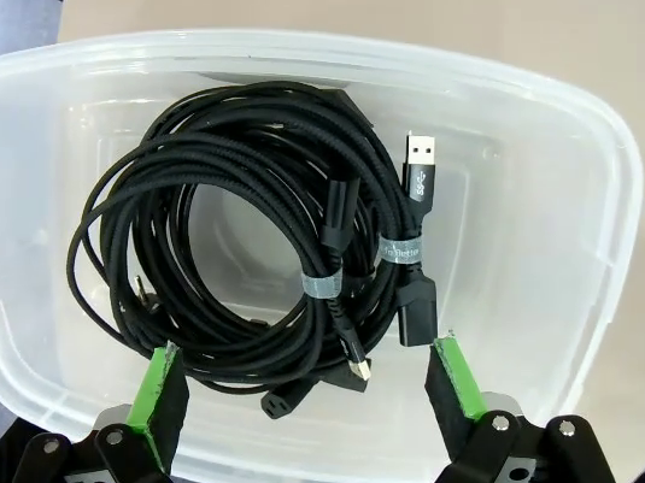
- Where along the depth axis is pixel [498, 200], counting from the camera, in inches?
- Somewhere near 10.1 in.
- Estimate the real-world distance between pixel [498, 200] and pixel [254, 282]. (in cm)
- Approximately 16.4 cm.
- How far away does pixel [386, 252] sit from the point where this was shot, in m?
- Approximately 0.195 m.
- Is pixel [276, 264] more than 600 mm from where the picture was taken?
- No
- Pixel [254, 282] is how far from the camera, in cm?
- Around 28.2 cm.
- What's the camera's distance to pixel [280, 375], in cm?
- 22.6 cm from the camera.
